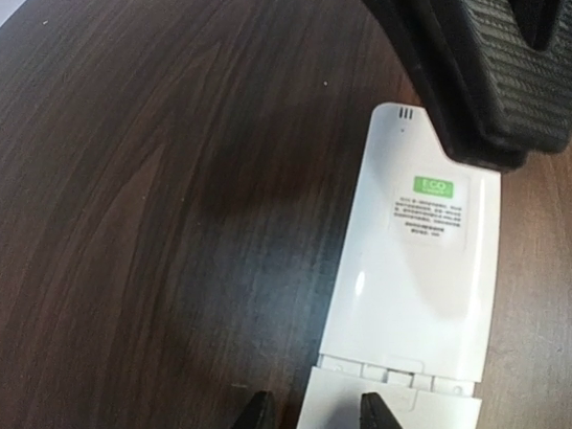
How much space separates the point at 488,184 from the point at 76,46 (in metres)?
0.321

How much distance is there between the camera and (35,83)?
23.8cm

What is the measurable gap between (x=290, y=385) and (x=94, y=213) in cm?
12.6

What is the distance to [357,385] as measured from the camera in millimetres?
96

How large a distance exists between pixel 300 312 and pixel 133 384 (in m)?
0.076

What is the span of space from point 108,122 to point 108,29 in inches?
4.93

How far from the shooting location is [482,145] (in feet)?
0.168

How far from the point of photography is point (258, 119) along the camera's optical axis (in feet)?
0.558

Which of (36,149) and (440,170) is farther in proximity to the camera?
(36,149)

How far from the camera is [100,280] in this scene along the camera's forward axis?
146 millimetres

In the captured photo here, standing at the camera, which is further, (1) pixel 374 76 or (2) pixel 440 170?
(1) pixel 374 76

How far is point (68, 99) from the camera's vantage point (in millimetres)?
213

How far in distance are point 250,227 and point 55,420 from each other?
0.429 feet

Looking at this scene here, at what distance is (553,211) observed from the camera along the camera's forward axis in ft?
0.411

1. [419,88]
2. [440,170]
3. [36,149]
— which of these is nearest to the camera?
[419,88]

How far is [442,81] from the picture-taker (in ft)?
0.175

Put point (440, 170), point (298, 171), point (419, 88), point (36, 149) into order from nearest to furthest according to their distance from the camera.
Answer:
point (419, 88) → point (440, 170) → point (298, 171) → point (36, 149)

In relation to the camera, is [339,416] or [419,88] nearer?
[419,88]

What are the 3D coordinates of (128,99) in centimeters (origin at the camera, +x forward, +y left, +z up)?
(19.7, 9.9, 7.1)

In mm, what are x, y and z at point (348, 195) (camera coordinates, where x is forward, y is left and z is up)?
(144, -26, 8)

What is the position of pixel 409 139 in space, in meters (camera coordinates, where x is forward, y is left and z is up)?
(0.130, -0.048, 0.030)

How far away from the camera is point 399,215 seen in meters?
0.118

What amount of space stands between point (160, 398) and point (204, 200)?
3.39 inches
